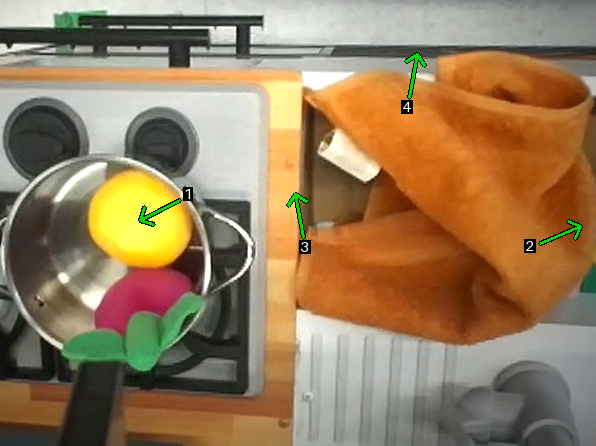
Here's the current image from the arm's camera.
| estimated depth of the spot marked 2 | 23 in |
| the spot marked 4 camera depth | 42 in |
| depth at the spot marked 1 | 21 in |
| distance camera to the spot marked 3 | 24 in |
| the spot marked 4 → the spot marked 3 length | 21 in |
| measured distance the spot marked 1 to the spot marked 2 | 11 in |
